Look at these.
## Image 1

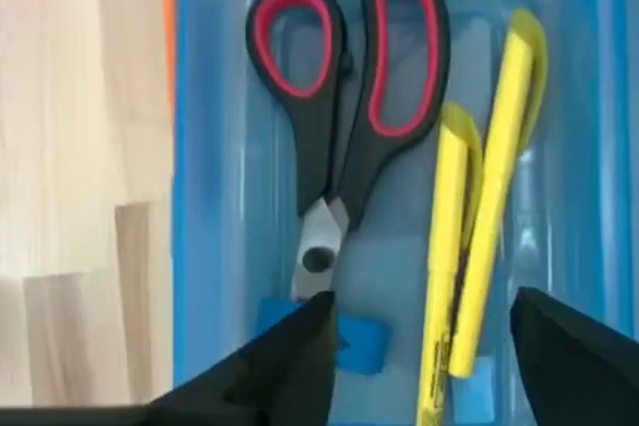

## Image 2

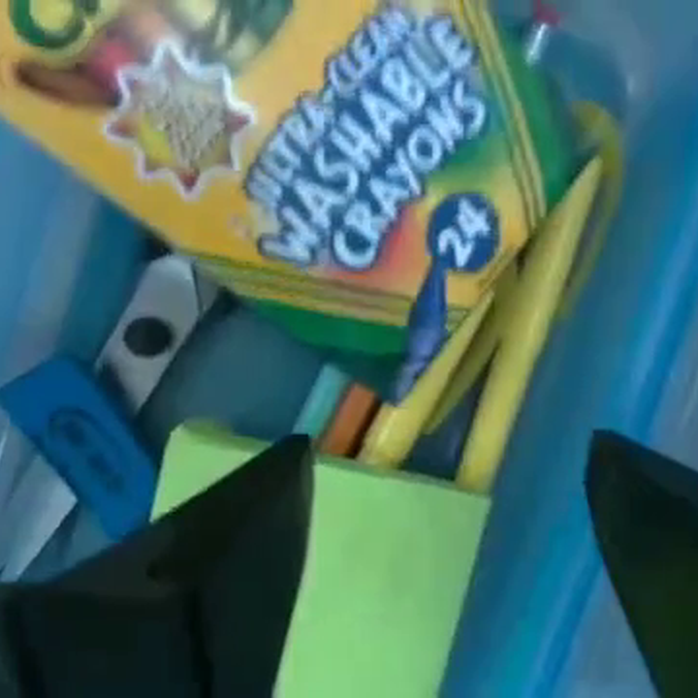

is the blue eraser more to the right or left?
left

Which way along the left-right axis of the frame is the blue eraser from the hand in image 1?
right

